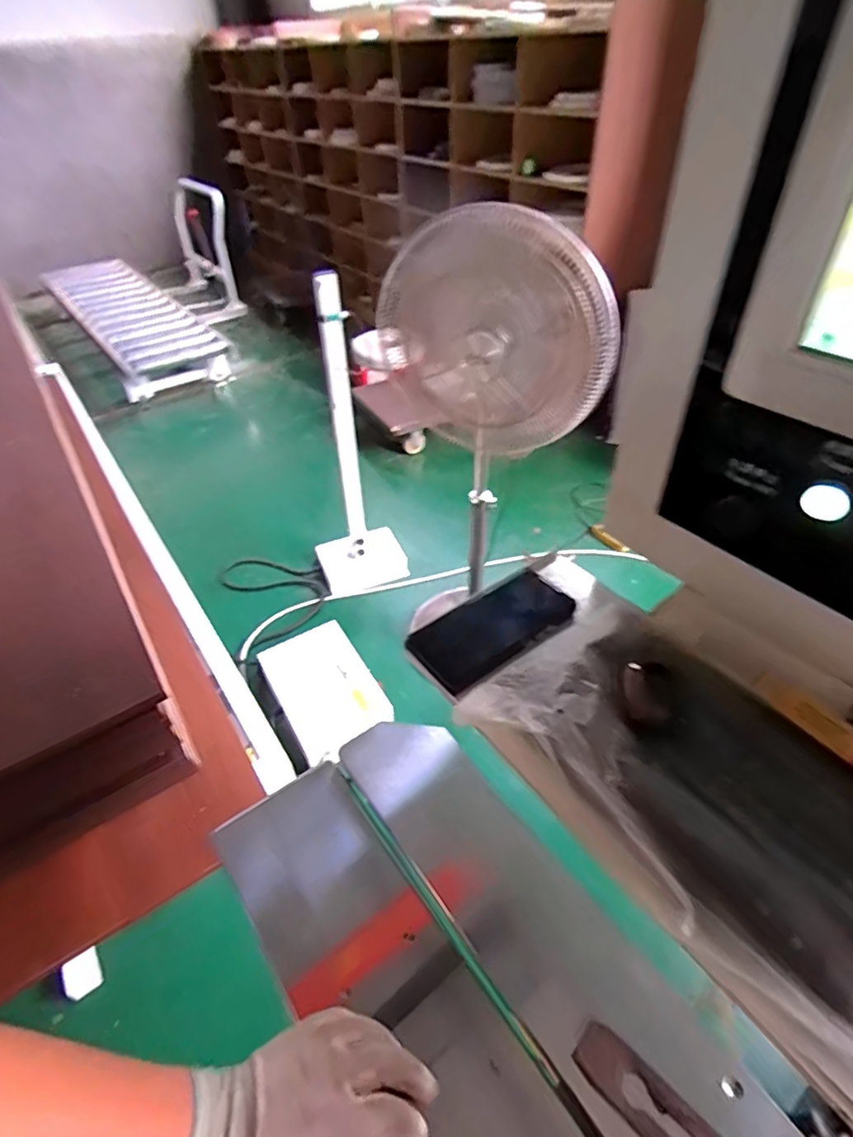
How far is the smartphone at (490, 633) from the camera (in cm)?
55.6
